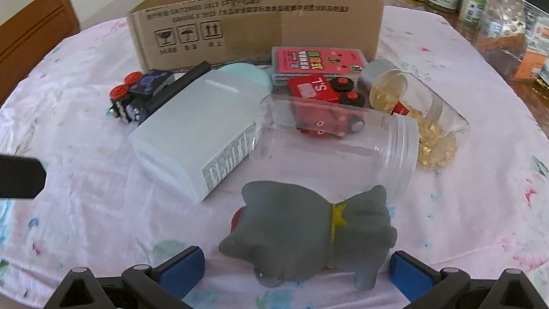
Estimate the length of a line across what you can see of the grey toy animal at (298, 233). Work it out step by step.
Physical span ≈ 7.3 cm
Edge pixels: (231, 230), (396, 239)
Span in the image = sqrt((396 - 231)^2 + (239 - 230)^2) = 165 px
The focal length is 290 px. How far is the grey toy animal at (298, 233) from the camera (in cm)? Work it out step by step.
Distance from the camera = focal length * physical span / span in the image = 290 * 7.3 / 165 = 12.8 cm
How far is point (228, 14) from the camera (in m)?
0.222
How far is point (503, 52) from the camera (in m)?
0.297
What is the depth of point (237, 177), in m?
0.183
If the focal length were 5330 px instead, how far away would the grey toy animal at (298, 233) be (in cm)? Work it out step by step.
Distance from the camera = focal length * physical span / span in the image = 5330 * 7.3 / 165 = 235.8 cm
